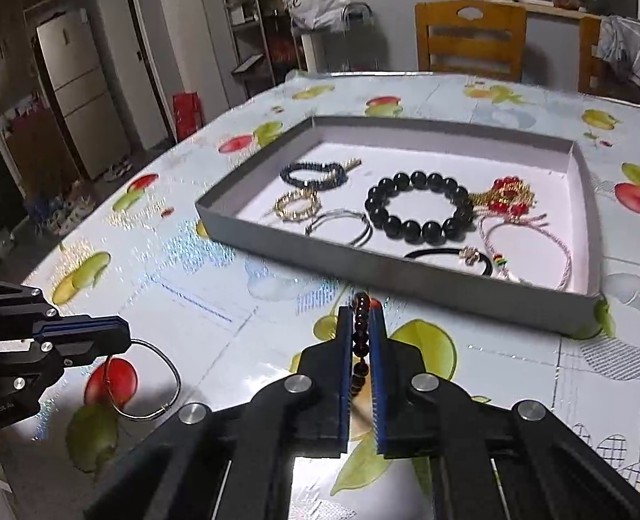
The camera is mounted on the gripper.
please estimate depth for point (328, 453)
[metres]
Somewhere near 0.071 m.

Find the distance between point (628, 242) and point (110, 82). [metres]
Best guess: 3.834 m.

how far away is point (126, 163) from the camera in this shot
[metres]
Close to 2.865 m.

Depth of point (110, 82) from the viewer, in metres?
Somewhere near 2.593 m.

how far past point (628, 242) is point (313, 26), depth-wise
[metres]
Depth difference is 0.871 m.

From where the camera stands, is point (263, 165) or point (114, 300) closer?
That's point (114, 300).

